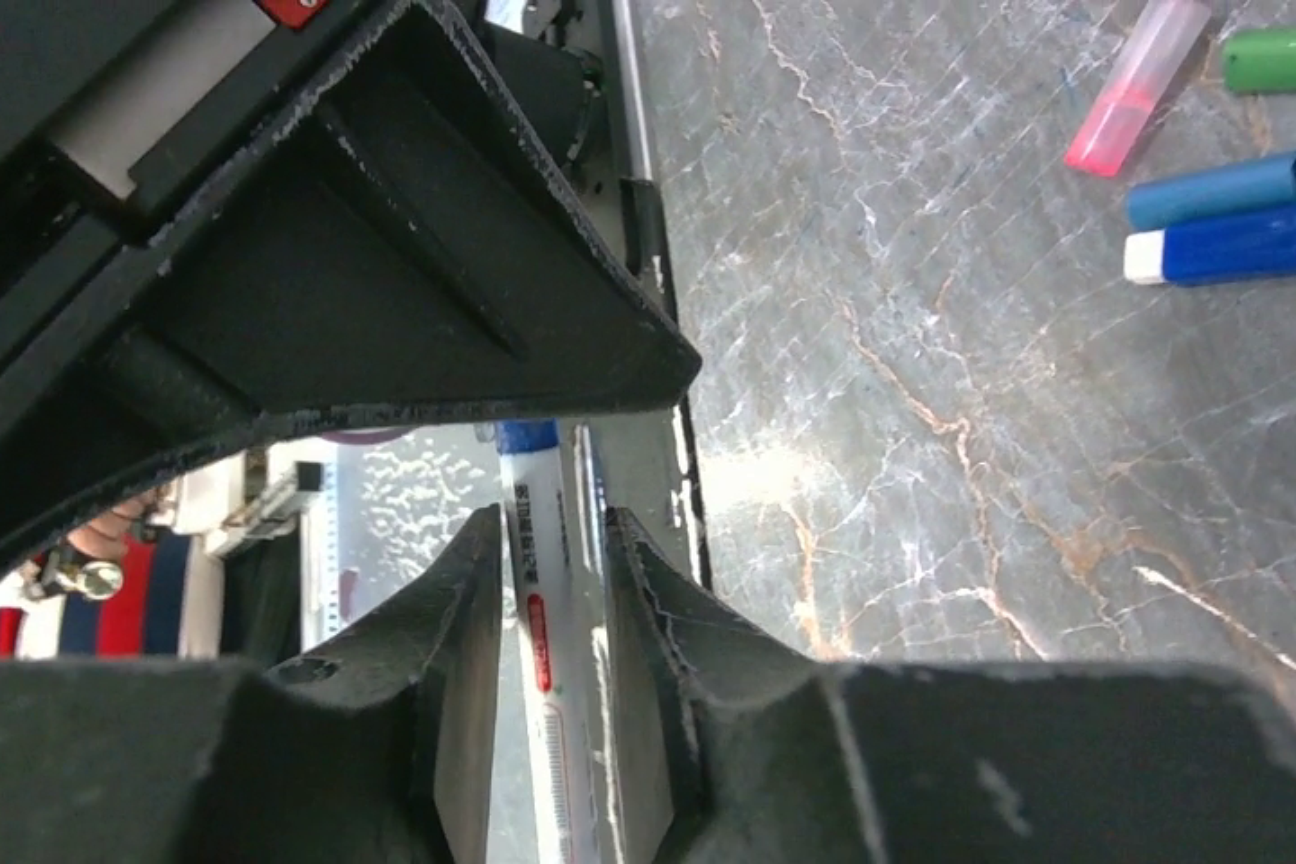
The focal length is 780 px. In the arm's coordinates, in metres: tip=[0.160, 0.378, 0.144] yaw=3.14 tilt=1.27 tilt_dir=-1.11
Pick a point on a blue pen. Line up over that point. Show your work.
Blue pen: at (1264, 243)
Spot straight below the gripper: (944, 527)
Gap right in the picture ≈ 0.081 m
Gap up in the picture ≈ 0.057 m
Picture right, in the arm's axes = (cos(yaw), sin(yaw)) = (cos(3.14), sin(3.14)) = (-1.000, 0.002)
Picture up, in the arm's axes = (-sin(yaw), cos(yaw)) = (-0.002, -1.000)
Move = gap right × picture right + gap up × picture up = 0.081 × (-1.000, 0.002) + 0.057 × (-0.002, -1.000) = (-0.081, -0.057) m
Goal = tip + move = (0.160, 0.378) + (-0.081, -0.057) = (0.079, 0.321) m
Length of the move = √((-0.081)² + (-0.057)²) = 0.099 m
Lined up to begin with (within 0.02 m)? 0.099 ≥ 0.02, so no
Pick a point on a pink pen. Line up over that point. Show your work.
Pink pen: at (1147, 58)
Spot straight below the gripper: (944, 527)
Gap right in the picture ≈ 0.064 m
Gap up in the picture ≈ 0.111 m
Picture right, in the arm's axes = (cos(yaw), sin(yaw)) = (cos(3.14), sin(3.14)) = (-1.000, 0.002)
Picture up, in the arm's axes = (-sin(yaw), cos(yaw)) = (-0.002, -1.000)
Move = gap right × picture right + gap up × picture up = 0.064 × (-1.000, 0.002) + 0.111 × (-0.002, -1.000) = (-0.064, -0.111) m
Goal = tip + move = (0.160, 0.378) + (-0.064, -0.111) = (0.096, 0.267) m
Length of the move = √((-0.064)² + (-0.111)²) = 0.128 m
Lined up to begin with (within 0.02 m)? 0.128 ≥ 0.02, so no
